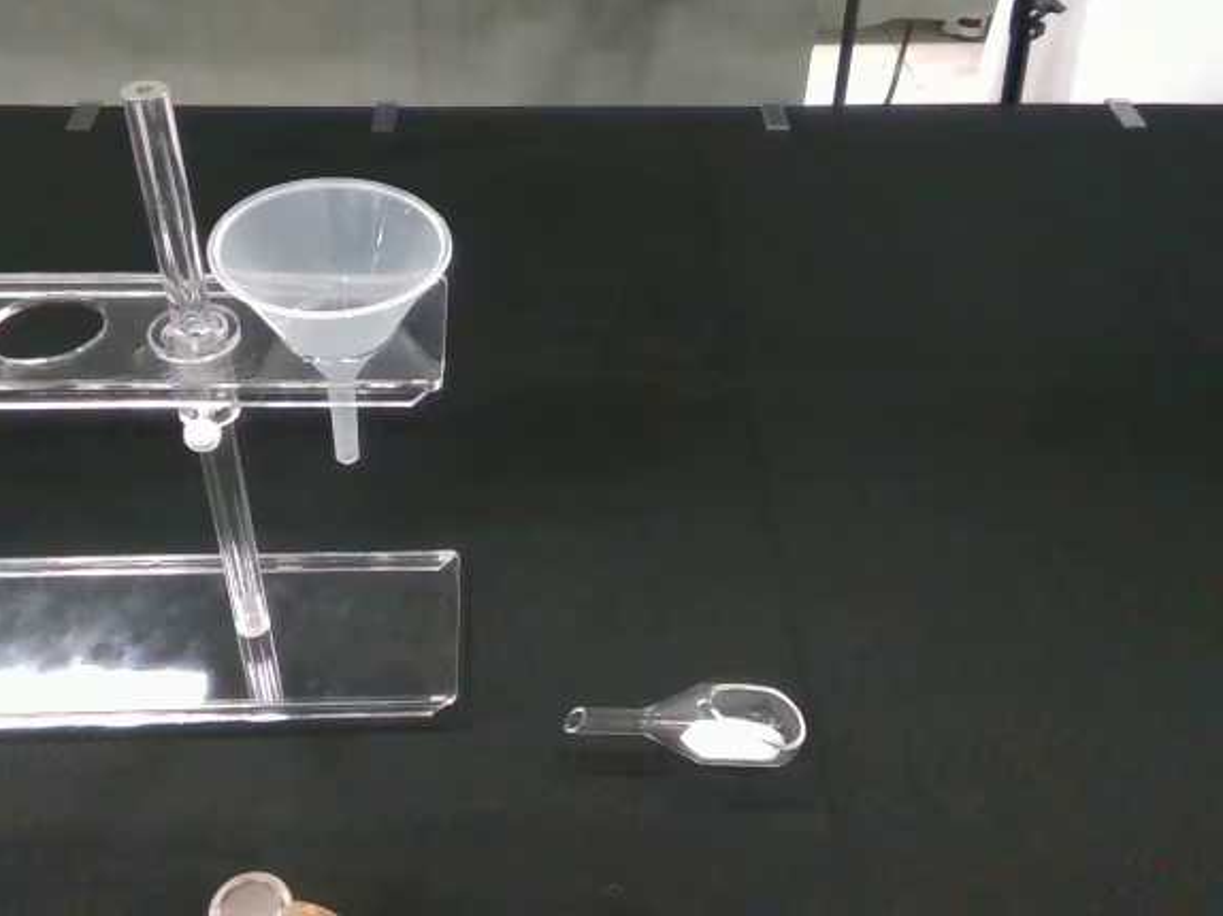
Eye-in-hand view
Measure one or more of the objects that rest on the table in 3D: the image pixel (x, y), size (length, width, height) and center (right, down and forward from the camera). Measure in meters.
clear glass scoop: [725, 725]; [0.106, 0.029, 0.019]; [0.033, 0.121, 0.592] m

